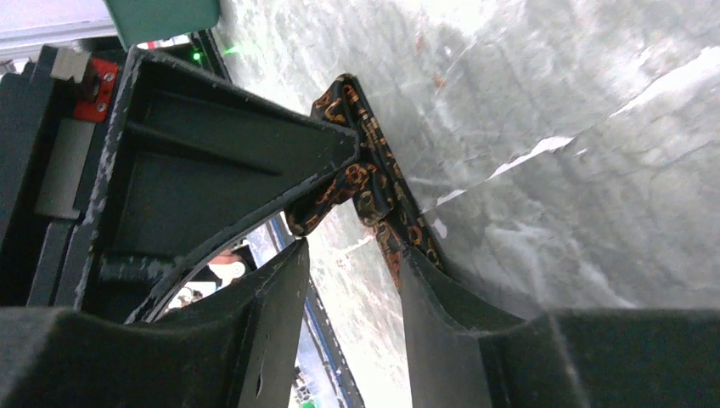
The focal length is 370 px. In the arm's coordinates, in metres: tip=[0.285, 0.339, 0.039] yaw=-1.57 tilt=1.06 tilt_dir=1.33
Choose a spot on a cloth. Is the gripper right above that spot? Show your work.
Cloth: pixel (368, 183)
Where the gripper would land: (389, 233)
Gap right in the image ~ -0.012 m
Gap up in the image ~ 0.020 m
Image right, in the arm's axes = (cos(yaw), sin(yaw)) = (cos(-1.57), sin(-1.57)) = (0.001, -1.000)
Image up, in the arm's axes = (-sin(yaw), cos(yaw)) = (1.000, 0.001)
Move = gap right * image right + gap up * image up = -0.012 * (0.001, -1.000) + 0.020 * (1.000, 0.001) = (0.020, 0.012) m
Goal = tip + move = (0.285, 0.339) + (0.020, 0.012) = (0.305, 0.351) m
Distance to move = sqrt(0.020**2 + 0.012**2) = 0.023 m
Lined up (within 0.02 m)? 0.023 >= 0.02, so no
